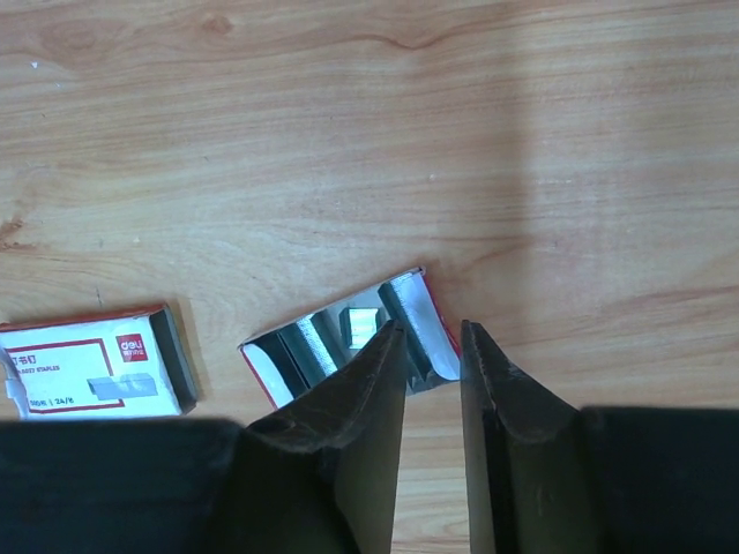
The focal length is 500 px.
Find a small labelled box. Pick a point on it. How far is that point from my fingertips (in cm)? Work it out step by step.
Where the fingertips would meet: at (412, 334), depth ≈ 14.9 cm
Small labelled box: at (96, 366), depth ≈ 17.4 cm
Ahead = object depth − fingertip depth = 17.4 − 14.9 = 2.5 cm
Right of the fingertips ≈ -11.3 cm
Down from the fingertips ≈ 1.5 cm
Straight-line distance = √(ahead² + right² + down²) = √(2.5² + (-11.3)² + 1.5²) = 11.7 cm
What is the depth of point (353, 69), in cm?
14.7
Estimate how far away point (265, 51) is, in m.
0.149
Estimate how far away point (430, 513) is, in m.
0.190
